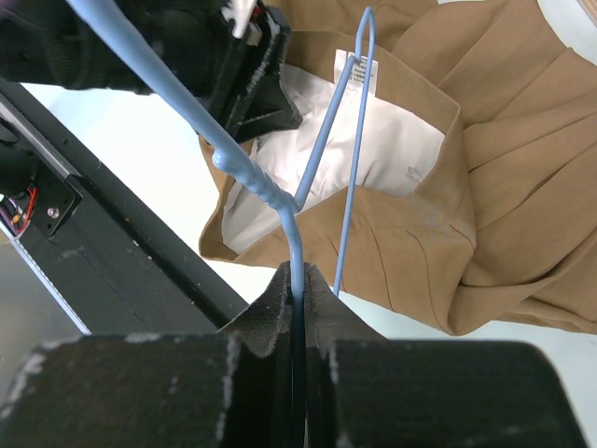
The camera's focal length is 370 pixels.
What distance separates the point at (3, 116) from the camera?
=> ~53 cm
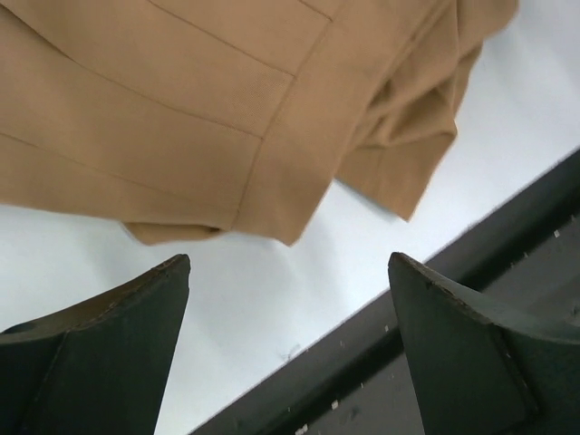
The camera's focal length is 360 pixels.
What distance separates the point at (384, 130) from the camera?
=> ~22 cm
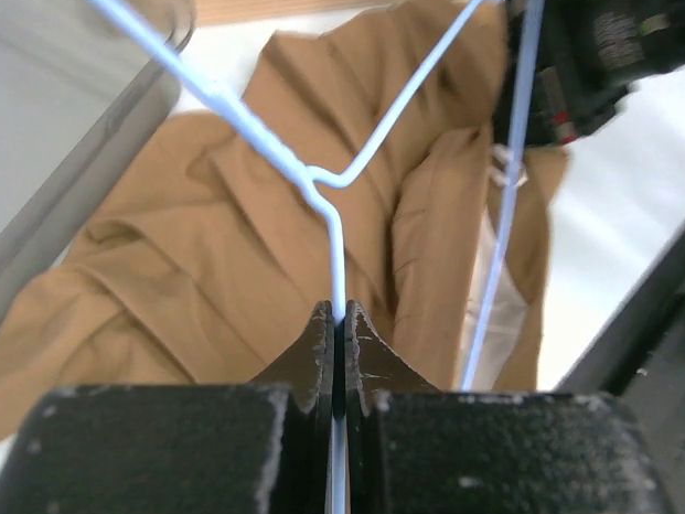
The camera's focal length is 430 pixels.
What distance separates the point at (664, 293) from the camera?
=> ~39 cm
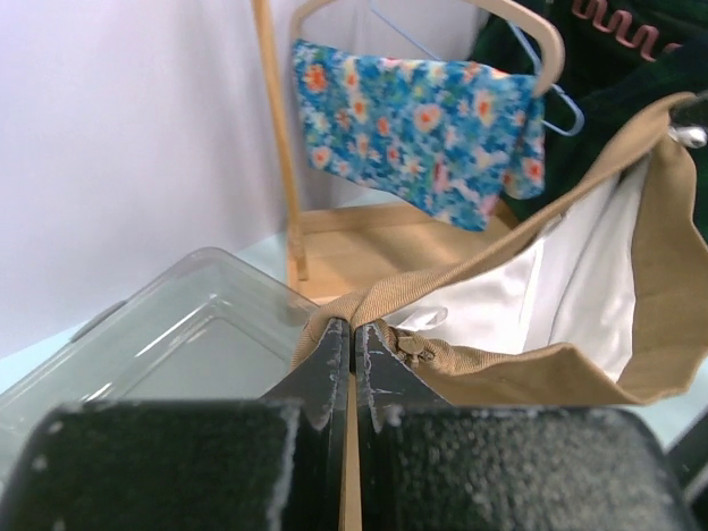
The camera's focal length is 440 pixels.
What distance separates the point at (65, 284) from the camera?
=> ~71 cm
